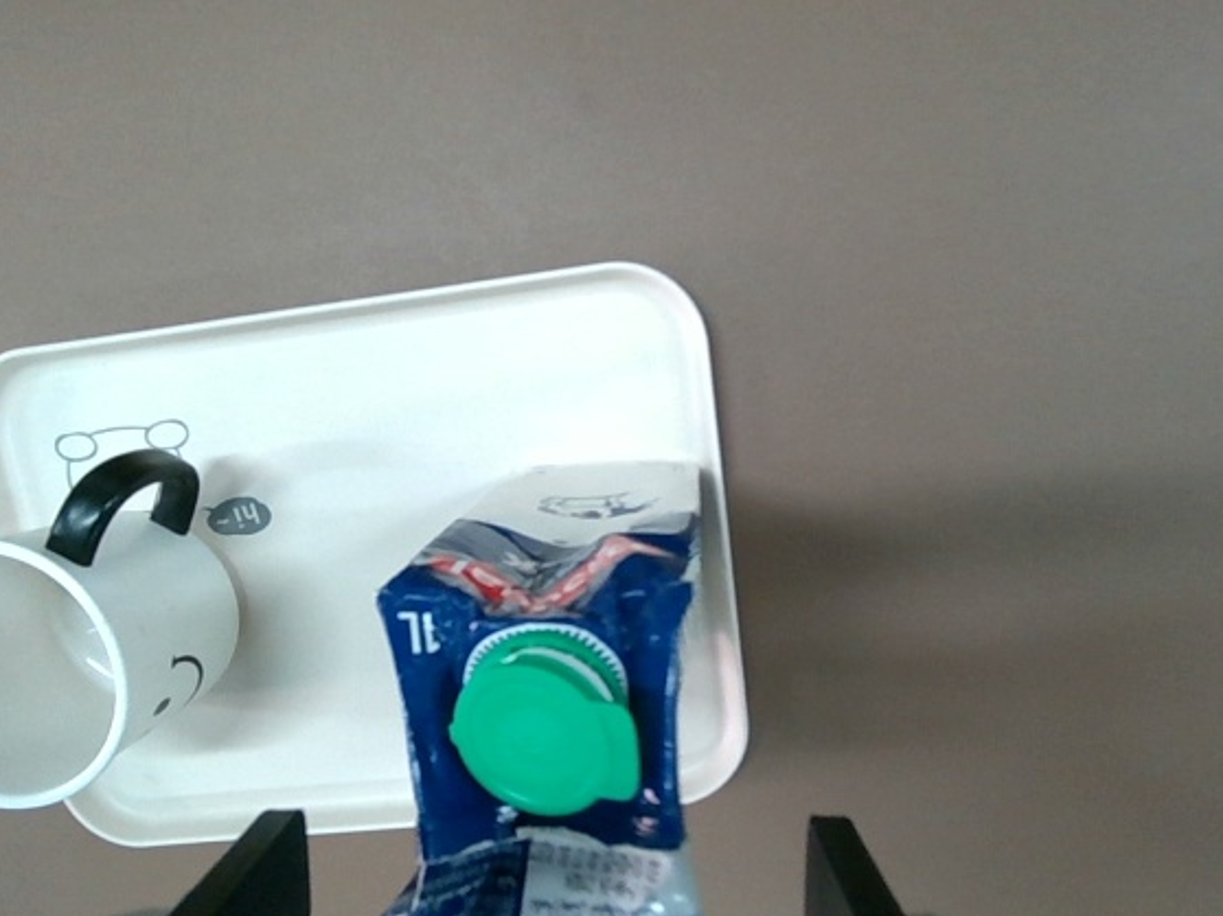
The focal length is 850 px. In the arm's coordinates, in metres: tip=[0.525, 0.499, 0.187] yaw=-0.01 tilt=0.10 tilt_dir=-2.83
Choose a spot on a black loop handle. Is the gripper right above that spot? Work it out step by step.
Black loop handle: at (77, 531)
Where the gripper would land: (565, 838)
Error right in the picture ≈ -0.172 m
Error up in the picture ≈ 0.044 m
Picture right, in the arm's axes = (cos(yaw), sin(yaw)) = (cos(-0.01), sin(-0.01)) = (1.000, -0.010)
Picture up, in the arm's axes = (-sin(yaw), cos(yaw)) = (0.010, 1.000)
Move = error right · picture right + error up · picture up = -0.172 · (1.000, -0.010) + 0.044 · (0.010, 1.000) = (-0.172, 0.046) m
Target = tip + move = (0.525, 0.499) + (-0.172, 0.046) = (0.353, 0.545) m
Length of the move = √((-0.172)² + 0.046²) = 0.178 m
Lined up (within 0.02 m)? 0.178 ≥ 0.02, so no
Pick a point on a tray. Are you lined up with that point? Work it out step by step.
Tray: at (340, 428)
Where the gripper would land: (565, 838)
Error right in the picture ≈ -0.117 m
Error up in the picture ≈ 0.074 m
Picture right, in the arm's axes = (cos(yaw), sin(yaw)) = (cos(-0.01), sin(-0.01)) = (1.000, -0.010)
Picture up, in the arm's axes = (-sin(yaw), cos(yaw)) = (0.010, 1.000)
Move = error right · picture right + error up · picture up = -0.117 · (1.000, -0.010) + 0.074 · (0.010, 1.000) = (-0.116, 0.075) m
Target = tip + move = (0.525, 0.499) + (-0.116, 0.075) = (0.409, 0.574) m
Length of the move = √((-0.116)² + 0.075²) = 0.138 m
Lined up (within 0.02 m)? 0.138 ≥ 0.02, so no
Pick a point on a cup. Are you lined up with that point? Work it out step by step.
Cup: at (69, 636)
Where the gripper would land: (565, 838)
Error right in the picture ≈ -0.224 m
Error up in the picture ≈ -0.006 m (measured in the arm's xy plane; from this camera angle, the point appears above the landing spot)
Picture right, in the arm's axes = (cos(yaw), sin(yaw)) = (cos(-0.01), sin(-0.01)) = (1.000, -0.010)
Picture up, in the arm's axes = (-sin(yaw), cos(yaw)) = (0.010, 1.000)
Move = error right · picture right + error up · picture up = -0.224 · (1.000, -0.010) + (-0.006) · (0.010, 1.000) = (-0.224, -0.004) m
Target = tip + move = (0.525, 0.499) + (-0.224, -0.004) = (0.301, 0.495) m
Length of the move = √((-0.224)² + (-0.004)²) = 0.224 m
Lined up (within 0.02 m)? 0.224 ≥ 0.02, so no
